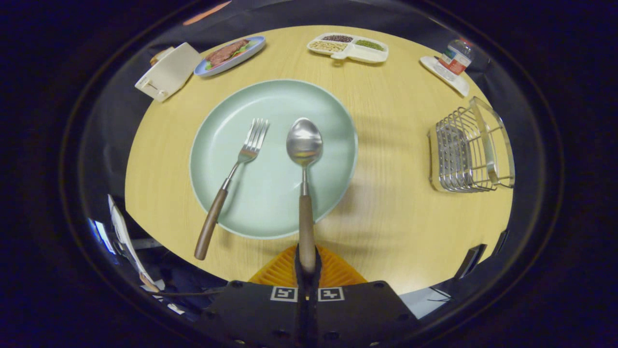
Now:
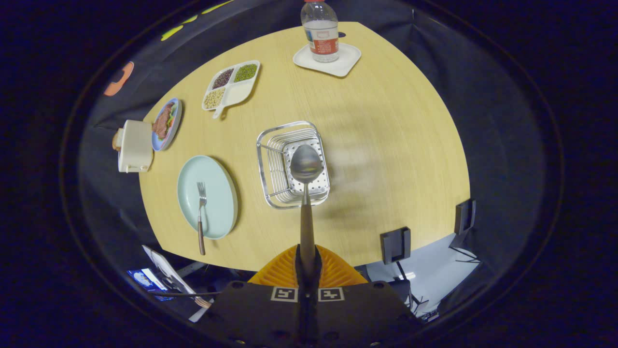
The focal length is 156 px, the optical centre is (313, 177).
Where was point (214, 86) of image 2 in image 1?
[326, 39]
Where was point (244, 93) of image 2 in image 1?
[372, 57]
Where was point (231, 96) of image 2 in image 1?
[355, 53]
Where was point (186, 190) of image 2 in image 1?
[218, 132]
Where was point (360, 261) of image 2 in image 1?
[440, 281]
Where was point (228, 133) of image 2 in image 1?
[346, 81]
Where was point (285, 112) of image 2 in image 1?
[423, 96]
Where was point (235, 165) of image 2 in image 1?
[352, 119]
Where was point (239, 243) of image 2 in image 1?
hidden
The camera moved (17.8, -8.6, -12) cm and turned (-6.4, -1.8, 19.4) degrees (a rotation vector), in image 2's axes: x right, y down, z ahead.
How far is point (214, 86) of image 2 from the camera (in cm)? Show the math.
Same point in image 1: (326, 39)
Lens distortion: too large to triangulate
Depth ~ 28.1 cm
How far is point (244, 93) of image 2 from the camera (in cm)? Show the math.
Same point in image 1: (372, 57)
Lens distortion: too large to triangulate
Depth ~ 27.1 cm
